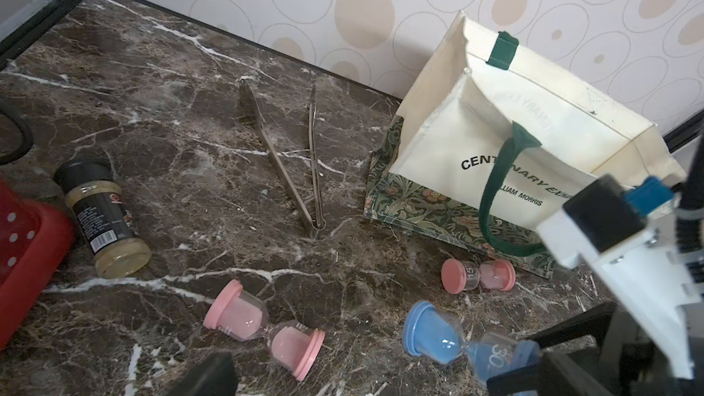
Operator: side-to-side offset of the canvas bag at x=493, y=108 from fingertips
Robot: The left/right gap between the gripper fingers and the canvas bag at x=493, y=108 measures 9.8 centimetres right.
Operator: side-to-side offset of the drooping green handle at x=521, y=141 from fingertips
Robot: The left/right gap between the gripper fingers and the drooping green handle at x=521, y=141 measures 12.5 centimetres right.
Operator: side-to-side offset of the pink hourglass at x=237, y=315 from fingertips
Robot: The left/right gap between the gripper fingers and the pink hourglass at x=237, y=315 measures 13.4 centimetres left.
Operator: side-to-side offset of the spice jar at x=84, y=178 from fingertips
Robot: The left/right gap between the gripper fingers and the spice jar at x=84, y=178 measures 27.3 centimetres left.
Operator: Looking down the gripper's axis, how far ahead of the tips is the spice jar at x=84, y=178?
Robot: The along-axis distance from the fingertips to the spice jar at x=84, y=178 works out to 19.9 centimetres.
Operator: Along the line the hand is pointing, how far ahead of the fingertips does the pink hourglass at x=237, y=315 lie?
Robot: Along the tool axis, the pink hourglass at x=237, y=315 sits beyond the tool tip by 14.6 centimetres.
Operator: Robot, how far forward along the tool axis is the drooping green handle at x=521, y=141 from your fingertips?
Robot: Along the gripper's pointing direction, the drooping green handle at x=521, y=141 lies ahead of the fingertips by 21.4 centimetres.
Operator: My hand camera: how far up or down to the canvas bag at x=493, y=108 from my aim?
Robot: In the gripper's frame, the canvas bag at x=493, y=108's up/down displacement from the approach line is 2.2 centimetres up.
